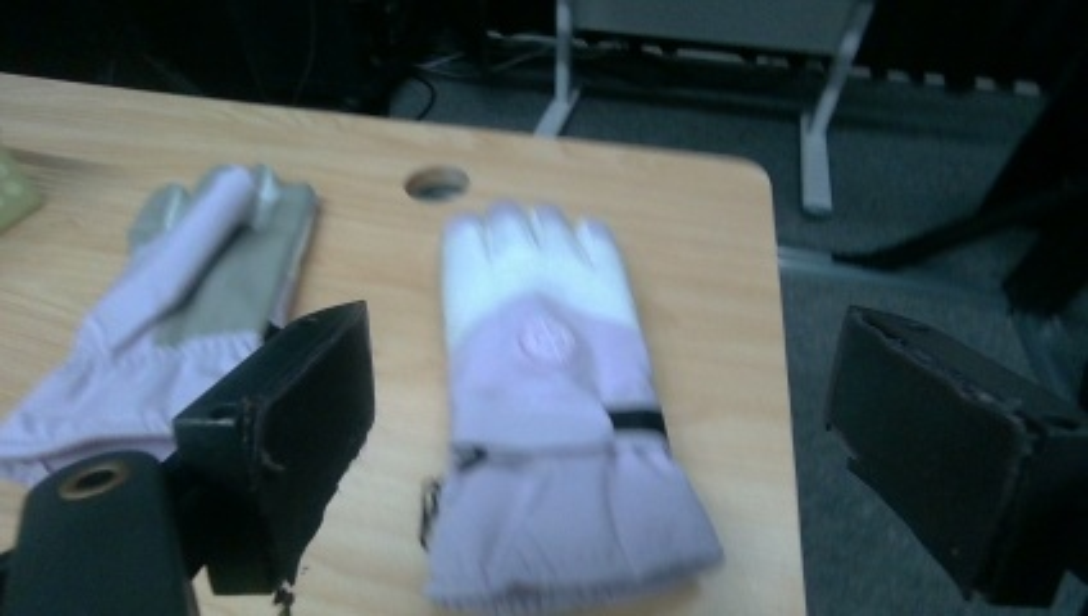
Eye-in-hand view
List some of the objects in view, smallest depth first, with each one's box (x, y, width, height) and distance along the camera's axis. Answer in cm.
1. lavender and white glove: [426, 205, 298, 408]; 22.0 cm
2. lavender and white glove: [0, 167, 316, 318]; 32.4 cm
3. gray metal stand: [801, 0, 71, 216]; 147.8 cm
4. gray metal stand: [534, 0, 46, 136]; 167.6 cm

